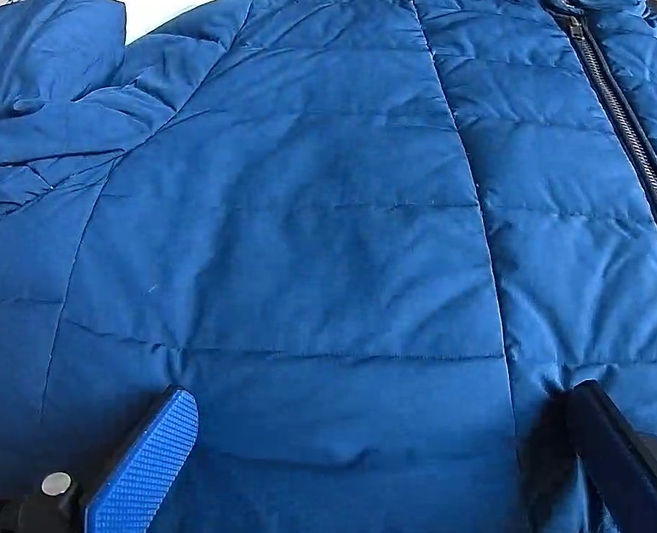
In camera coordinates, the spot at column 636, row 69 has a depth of 180 millimeters.
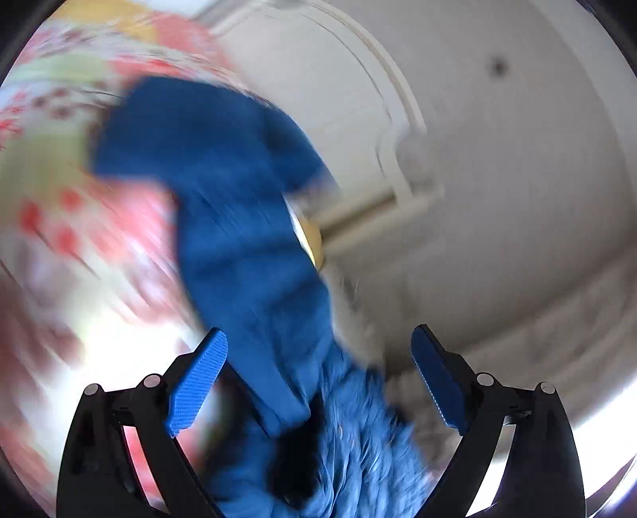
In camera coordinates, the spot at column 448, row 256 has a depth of 970 millimeters.
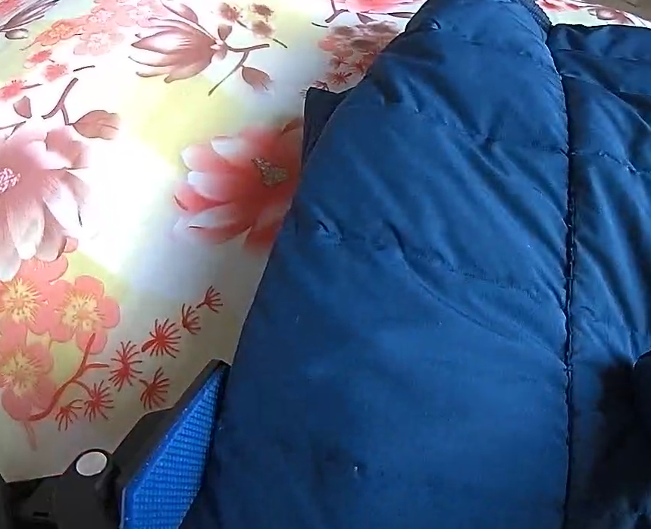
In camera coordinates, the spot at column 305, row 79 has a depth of 243 millimeters.
